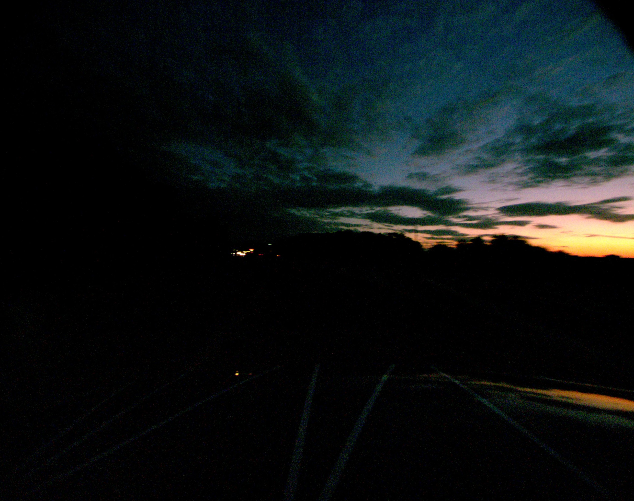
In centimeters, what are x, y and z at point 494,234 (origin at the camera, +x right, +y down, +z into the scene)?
(4840, -511, 6098)

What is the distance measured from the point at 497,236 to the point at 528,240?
12.4m

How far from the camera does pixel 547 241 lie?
6480 cm

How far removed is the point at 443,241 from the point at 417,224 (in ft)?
64.6

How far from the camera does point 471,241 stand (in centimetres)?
6201

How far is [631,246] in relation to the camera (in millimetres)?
68951

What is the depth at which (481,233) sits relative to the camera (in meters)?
65.6

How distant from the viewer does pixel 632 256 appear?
6911 cm

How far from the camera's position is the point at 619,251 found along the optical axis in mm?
70597

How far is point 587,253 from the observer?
7514 centimetres

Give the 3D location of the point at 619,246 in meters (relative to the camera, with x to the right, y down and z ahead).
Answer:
(96.37, -2.05, 71.09)

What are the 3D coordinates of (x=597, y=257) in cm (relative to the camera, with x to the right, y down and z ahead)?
(9186, 151, 7328)

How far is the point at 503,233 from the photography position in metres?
59.1

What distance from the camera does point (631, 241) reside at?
69171 mm
